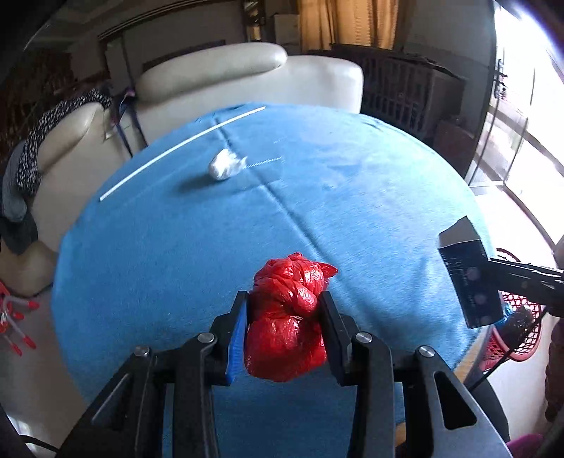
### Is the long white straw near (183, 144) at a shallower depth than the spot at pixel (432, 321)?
no

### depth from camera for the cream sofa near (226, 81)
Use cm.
56.2 cm

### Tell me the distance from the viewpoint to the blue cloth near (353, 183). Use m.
0.320 m

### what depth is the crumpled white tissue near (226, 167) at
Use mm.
330 mm

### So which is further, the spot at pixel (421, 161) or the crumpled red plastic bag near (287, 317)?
the spot at pixel (421, 161)

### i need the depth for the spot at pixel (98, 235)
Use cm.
29.2 cm

